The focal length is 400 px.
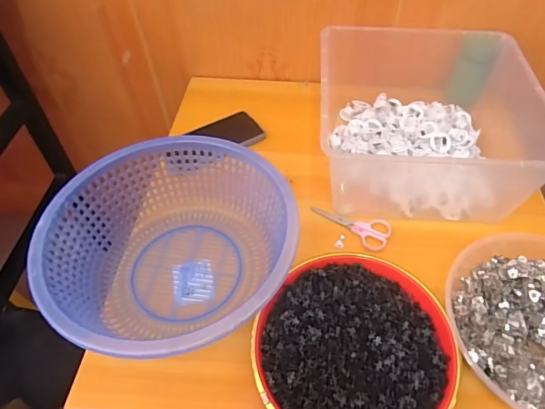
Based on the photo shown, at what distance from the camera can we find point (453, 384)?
0.403 m

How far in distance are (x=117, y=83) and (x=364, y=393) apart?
751 mm

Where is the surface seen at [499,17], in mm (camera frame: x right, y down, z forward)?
(390, -321, 669)

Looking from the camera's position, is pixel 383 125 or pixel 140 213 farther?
pixel 383 125

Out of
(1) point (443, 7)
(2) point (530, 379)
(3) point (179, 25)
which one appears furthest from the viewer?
(3) point (179, 25)

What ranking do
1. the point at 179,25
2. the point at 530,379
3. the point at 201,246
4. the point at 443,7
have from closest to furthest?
the point at 530,379
the point at 201,246
the point at 443,7
the point at 179,25

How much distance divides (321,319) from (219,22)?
0.540 meters

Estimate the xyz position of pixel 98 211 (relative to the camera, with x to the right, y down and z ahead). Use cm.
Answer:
(-21.8, 0.8, 51.7)

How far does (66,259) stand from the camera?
465 mm

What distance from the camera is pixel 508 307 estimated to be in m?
0.460

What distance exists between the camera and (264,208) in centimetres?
52.0

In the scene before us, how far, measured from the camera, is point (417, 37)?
0.651m

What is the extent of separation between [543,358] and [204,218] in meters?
0.452

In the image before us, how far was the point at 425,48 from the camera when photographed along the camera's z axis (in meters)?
0.661

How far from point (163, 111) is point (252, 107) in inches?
9.37

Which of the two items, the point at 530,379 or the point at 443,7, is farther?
the point at 443,7

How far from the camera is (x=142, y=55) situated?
0.788 m

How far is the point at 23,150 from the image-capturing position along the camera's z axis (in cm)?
118.1

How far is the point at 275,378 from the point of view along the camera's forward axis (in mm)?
414

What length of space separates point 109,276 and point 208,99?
384 millimetres

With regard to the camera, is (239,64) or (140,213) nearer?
(140,213)

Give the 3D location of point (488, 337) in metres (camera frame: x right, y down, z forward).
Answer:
(0.246, 0.151, 0.444)

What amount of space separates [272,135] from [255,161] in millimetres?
204
